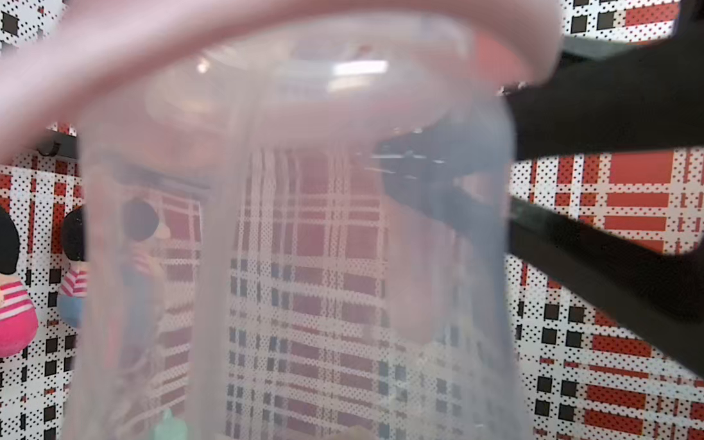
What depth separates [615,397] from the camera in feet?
2.077

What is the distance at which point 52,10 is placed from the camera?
58.4 centimetres

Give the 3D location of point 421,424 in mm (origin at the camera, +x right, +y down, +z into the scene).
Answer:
(16, 46, 102)

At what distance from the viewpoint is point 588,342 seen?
64.9 centimetres

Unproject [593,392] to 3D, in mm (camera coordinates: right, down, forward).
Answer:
(337, 234, 641)

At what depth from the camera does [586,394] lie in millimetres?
644

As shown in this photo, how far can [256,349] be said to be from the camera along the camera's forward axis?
0.381ft

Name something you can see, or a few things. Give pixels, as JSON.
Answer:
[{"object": "clear baby bottle", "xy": [291, 363]}]

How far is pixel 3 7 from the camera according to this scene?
20.56 inches

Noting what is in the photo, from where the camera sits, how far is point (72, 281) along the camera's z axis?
56.4cm

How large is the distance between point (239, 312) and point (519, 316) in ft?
2.090

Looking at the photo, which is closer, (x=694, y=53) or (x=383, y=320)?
(x=694, y=53)

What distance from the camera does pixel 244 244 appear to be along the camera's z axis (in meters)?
0.121

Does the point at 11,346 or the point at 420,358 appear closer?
the point at 420,358

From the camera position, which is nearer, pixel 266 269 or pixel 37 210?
pixel 266 269

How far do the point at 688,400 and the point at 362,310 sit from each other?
69.1cm

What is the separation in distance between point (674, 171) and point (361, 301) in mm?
672

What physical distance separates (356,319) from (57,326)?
693 mm
